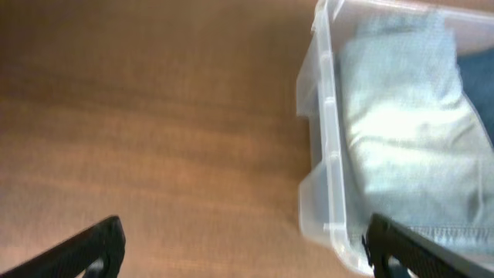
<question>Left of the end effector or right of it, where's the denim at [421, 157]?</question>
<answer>Right.</answer>
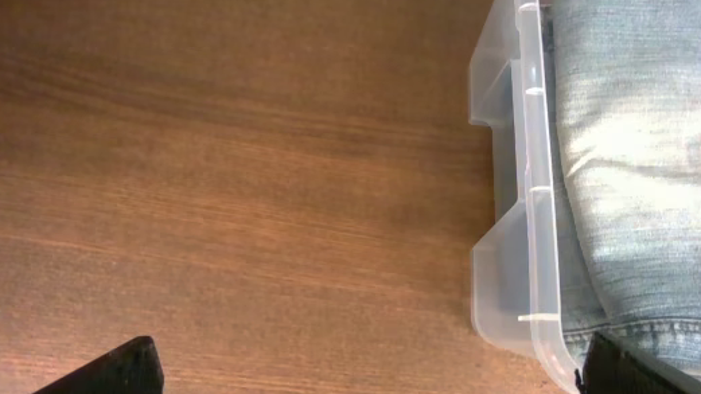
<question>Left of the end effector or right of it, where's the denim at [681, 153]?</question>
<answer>Right.</answer>
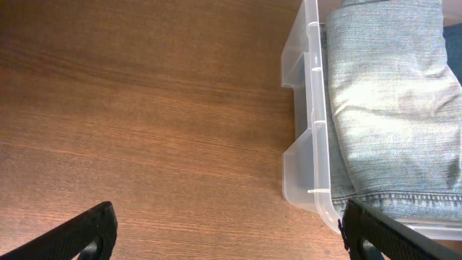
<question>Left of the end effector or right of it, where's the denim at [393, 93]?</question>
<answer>Right.</answer>
